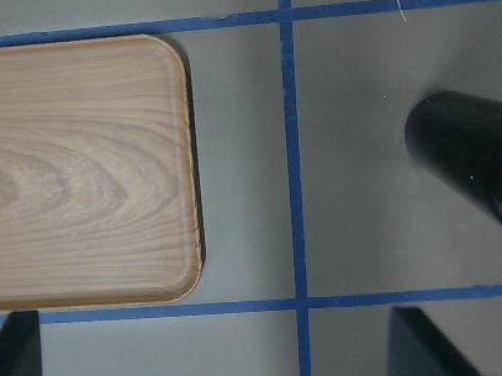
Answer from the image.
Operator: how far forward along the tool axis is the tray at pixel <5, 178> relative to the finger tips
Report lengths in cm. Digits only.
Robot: 31.9
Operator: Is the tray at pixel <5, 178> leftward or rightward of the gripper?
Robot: left
